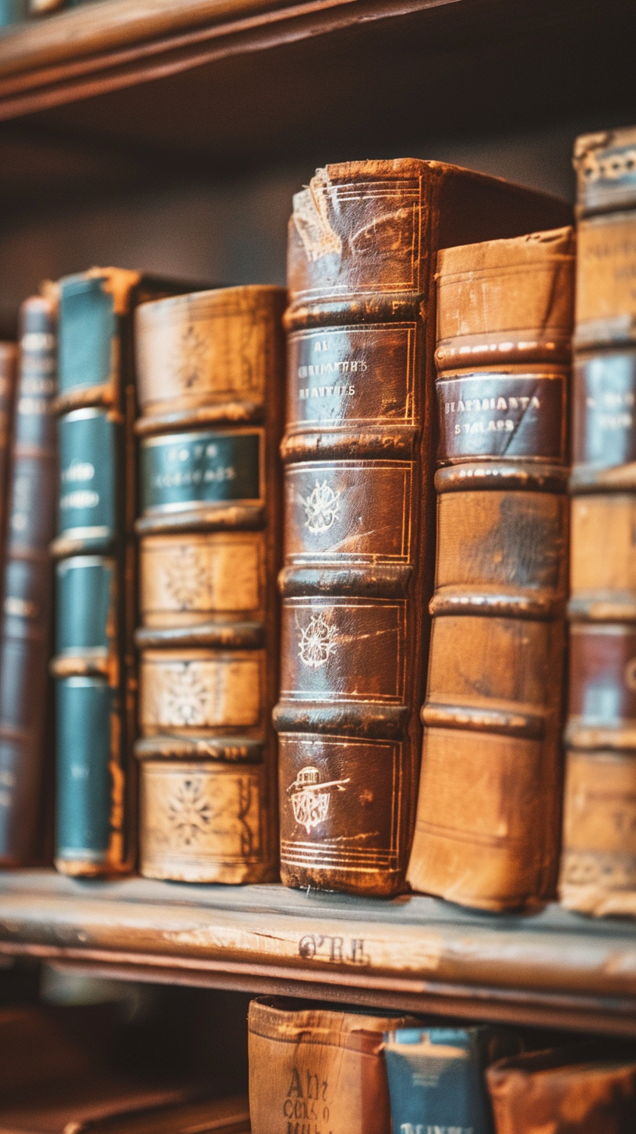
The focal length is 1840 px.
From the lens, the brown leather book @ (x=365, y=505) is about 59.2 cm away.
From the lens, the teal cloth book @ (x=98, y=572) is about 65.4 cm away.
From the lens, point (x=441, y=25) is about 61.5 cm away.
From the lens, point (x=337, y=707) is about 59.2 cm away.
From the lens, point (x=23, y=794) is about 68.7 cm away.
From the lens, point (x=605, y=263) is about 55.0 cm away.
